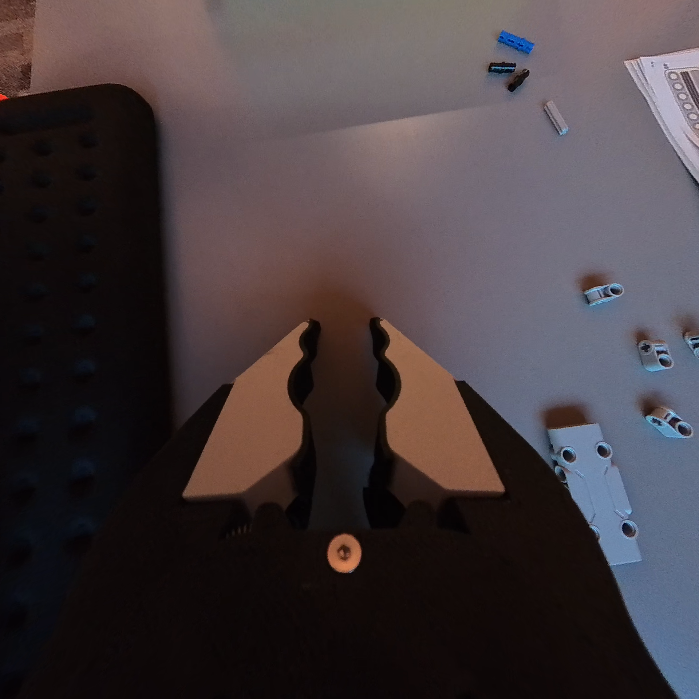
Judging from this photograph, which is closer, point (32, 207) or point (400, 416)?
point (400, 416)

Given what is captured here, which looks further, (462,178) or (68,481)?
(462,178)

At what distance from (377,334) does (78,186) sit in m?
0.172

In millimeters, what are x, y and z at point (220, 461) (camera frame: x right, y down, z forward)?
(-31, 27, 70)

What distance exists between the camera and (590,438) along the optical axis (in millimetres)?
135

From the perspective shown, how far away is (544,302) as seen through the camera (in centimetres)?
15.8

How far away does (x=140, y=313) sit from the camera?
0.142m

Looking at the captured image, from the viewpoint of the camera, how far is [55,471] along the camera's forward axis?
11.9cm

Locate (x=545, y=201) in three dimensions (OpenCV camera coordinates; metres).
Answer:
(0.115, -0.087, 0.172)

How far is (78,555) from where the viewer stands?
0.368ft

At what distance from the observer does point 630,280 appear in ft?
0.525

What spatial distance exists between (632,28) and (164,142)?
1.068 feet

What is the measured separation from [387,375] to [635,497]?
5.33 inches

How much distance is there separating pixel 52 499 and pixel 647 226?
32.0cm

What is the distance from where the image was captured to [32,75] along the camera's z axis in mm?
198

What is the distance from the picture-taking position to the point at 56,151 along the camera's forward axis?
15.6 centimetres

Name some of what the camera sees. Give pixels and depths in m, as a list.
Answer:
- printed booklet (673,102): 0.186 m
- grey panel (593,492): 0.130 m
- black studded plate (75,265): 0.141 m
- bare grey table (378,189): 0.175 m

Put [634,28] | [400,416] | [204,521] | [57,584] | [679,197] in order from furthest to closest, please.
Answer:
[634,28], [679,197], [57,584], [400,416], [204,521]
